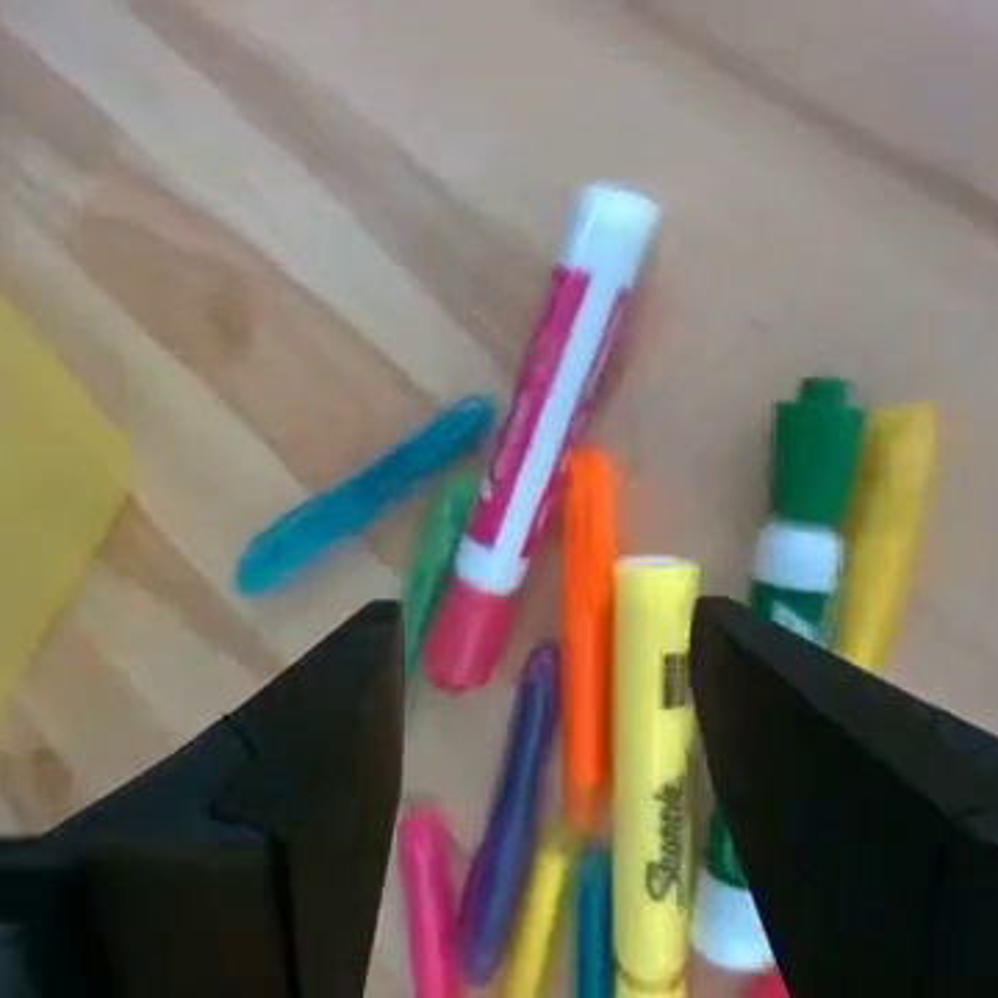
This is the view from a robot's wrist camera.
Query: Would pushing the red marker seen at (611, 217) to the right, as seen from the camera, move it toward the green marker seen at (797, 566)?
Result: yes
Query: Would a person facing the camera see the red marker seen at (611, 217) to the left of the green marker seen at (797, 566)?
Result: no
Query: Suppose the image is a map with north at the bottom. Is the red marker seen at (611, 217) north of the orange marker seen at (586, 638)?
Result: no
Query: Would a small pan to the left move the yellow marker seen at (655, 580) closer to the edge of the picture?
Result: yes
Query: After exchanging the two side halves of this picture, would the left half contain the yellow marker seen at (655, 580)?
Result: yes
